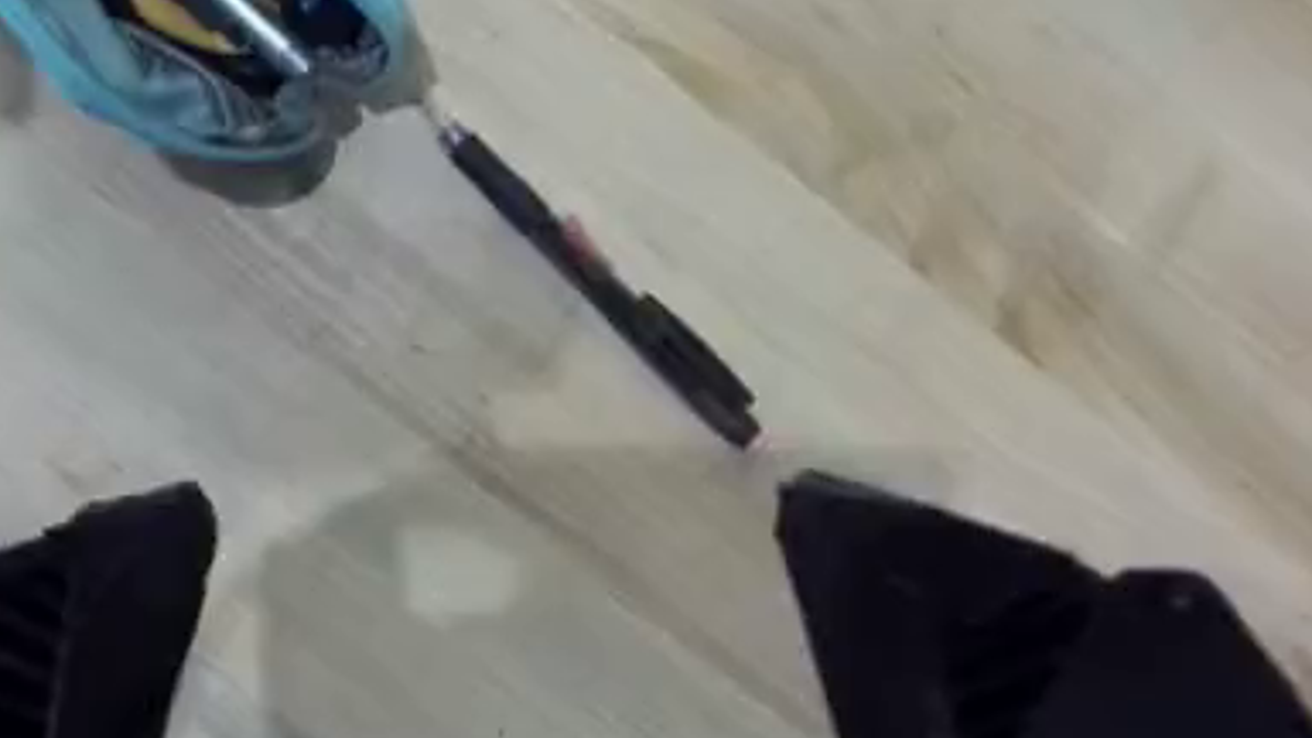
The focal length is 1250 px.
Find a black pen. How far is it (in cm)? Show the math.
Position in the image: (671, 350)
Endpoints: (429, 106), (758, 435)
Size in the image = sqrt((758 - 429)^2 + (435 - 106)^2) = 465 px
Real size: about 14.3 cm
Depth = focal length * real size / size in the image = 1250 * 14.3 / 465 = 38.4 cm
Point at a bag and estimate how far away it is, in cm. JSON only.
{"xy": [117, 70], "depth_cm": 30.7}
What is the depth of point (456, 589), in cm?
38.4
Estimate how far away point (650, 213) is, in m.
0.39
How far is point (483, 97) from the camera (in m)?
0.39
